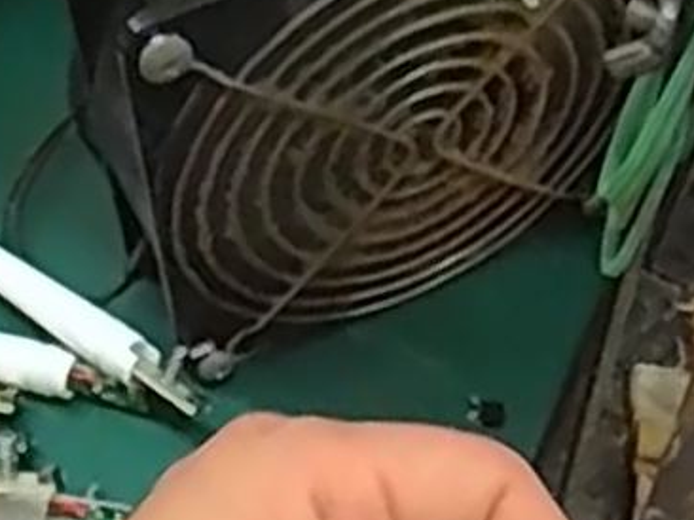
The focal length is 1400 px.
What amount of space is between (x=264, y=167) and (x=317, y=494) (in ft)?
0.27

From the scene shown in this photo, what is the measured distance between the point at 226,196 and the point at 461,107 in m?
0.05

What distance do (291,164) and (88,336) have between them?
7.4 centimetres

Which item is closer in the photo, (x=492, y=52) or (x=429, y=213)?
(x=492, y=52)

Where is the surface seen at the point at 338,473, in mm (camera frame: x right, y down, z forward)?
(-1, 33, 216)

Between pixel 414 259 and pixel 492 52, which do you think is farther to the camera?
pixel 414 259

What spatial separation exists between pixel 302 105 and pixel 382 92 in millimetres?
18

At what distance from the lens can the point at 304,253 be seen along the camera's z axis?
30.5cm

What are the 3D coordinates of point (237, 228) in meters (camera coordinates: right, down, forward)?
(-0.022, -0.006, 0.287)

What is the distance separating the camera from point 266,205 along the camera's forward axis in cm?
28.5

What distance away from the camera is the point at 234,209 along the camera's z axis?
28.1 cm

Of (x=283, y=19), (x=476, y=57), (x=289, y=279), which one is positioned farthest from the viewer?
(x=289, y=279)

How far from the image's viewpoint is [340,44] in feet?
0.84

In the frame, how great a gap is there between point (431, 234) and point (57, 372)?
93 mm

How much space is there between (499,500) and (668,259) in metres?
0.12

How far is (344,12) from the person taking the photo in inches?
9.86

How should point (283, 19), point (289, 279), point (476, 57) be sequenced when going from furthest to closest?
point (289, 279) → point (476, 57) → point (283, 19)

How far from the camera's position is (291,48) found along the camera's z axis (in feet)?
0.82

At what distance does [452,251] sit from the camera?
0.33 meters

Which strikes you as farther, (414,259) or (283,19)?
(414,259)

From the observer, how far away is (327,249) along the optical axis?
1.011 feet

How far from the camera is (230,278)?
300 millimetres

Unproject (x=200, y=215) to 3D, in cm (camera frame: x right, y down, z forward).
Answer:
(-2.9, -0.9, 27.7)
